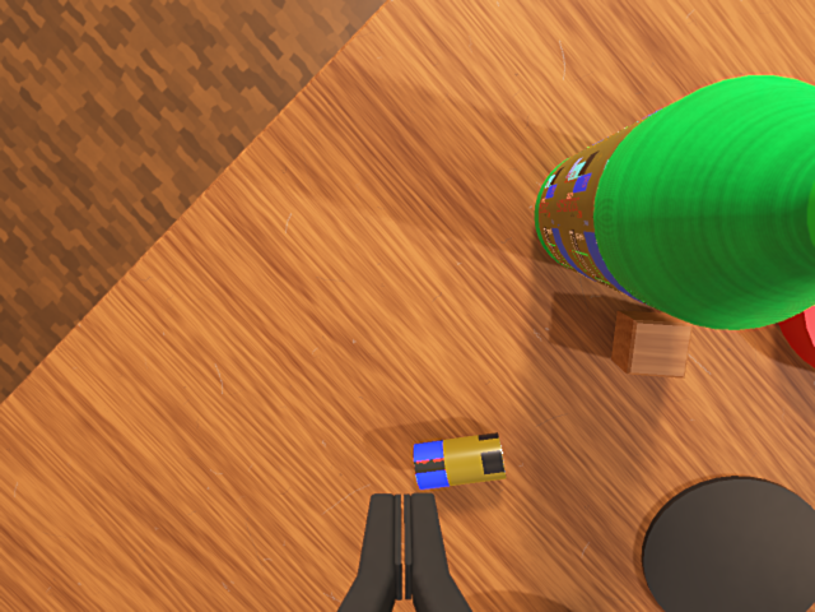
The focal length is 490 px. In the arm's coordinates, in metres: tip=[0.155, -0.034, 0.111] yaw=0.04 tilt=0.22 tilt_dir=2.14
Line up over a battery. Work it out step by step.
Battery: pixel (459, 460)
Spot straight below the gripper: (428, 367)
Gap right in the image ≈ 0.018 m
Gap up in the image ≈ -0.046 m
Image right, in the arm's axes = (cos(yaw), sin(yaw)) = (cos(0.04), sin(0.04)) = (0.999, 0.040)
Image up, in the arm's axes = (-sin(yaw), cos(yaw)) = (-0.040, 0.999)
Move = gap right × image right + gap up × image up = 0.018 × (0.999, 0.040) + (-0.046) × (-0.040, 0.999) = (0.020, -0.045) m
Target = tip + move = (0.155, -0.034) + (0.020, -0.045) = (0.175, -0.079) m
Distance to move = √(0.020² + (-0.045)²) = 0.049 m
Lined up before the move (within 0.02 m)? 0.049 ≥ 0.02, so no
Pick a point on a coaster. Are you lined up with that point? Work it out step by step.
Coaster: pixel (732, 548)
Spot straight below the gripper: (428, 367)
Gap right in the image ≈ 0.180 m
Gap up in the image ≈ -0.105 m
Image right, in the arm's axes = (cos(yaw), sin(yaw)) = (cos(0.04), sin(0.04)) = (0.999, 0.040)
Image up, in the arm's axes = (-sin(yaw), cos(yaw)) = (-0.040, 0.999)
Move = gap right × image right + gap up × image up = 0.180 × (0.999, 0.040) + (-0.105) × (-0.040, 0.999) = (0.184, -0.098) m
Target = tip + move = (0.155, -0.034) + (0.184, -0.098) = (0.339, -0.132) m
Distance to move = √(0.184² + (-0.098)²) = 0.208 m
Lined up (within 0.02 m)? 0.208 ≥ 0.02, so no
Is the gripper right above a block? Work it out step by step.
Block: pixel (651, 344)
Spot straight below the gripper: (428, 367)
Gap right in the image ≈ 0.114 m
Gap up in the image ≈ 0.023 m
Image right, in the arm's axes = (cos(yaw), sin(yaw)) = (cos(0.04), sin(0.04)) = (0.999, 0.040)
Image up, in the arm's axes = (-sin(yaw), cos(yaw)) = (-0.040, 0.999)
Move = gap right × image right + gap up × image up = 0.114 × (0.999, 0.040) + 0.023 × (-0.040, 0.999) = (0.113, 0.028) m
Target = tip + move = (0.155, -0.034) + (0.113, 0.028) = (0.268, -0.006) m
Distance to move = √(0.113² + 0.028²) = 0.116 m
Lined up (within 0.02 m)? 0.116 ≥ 0.02, so no
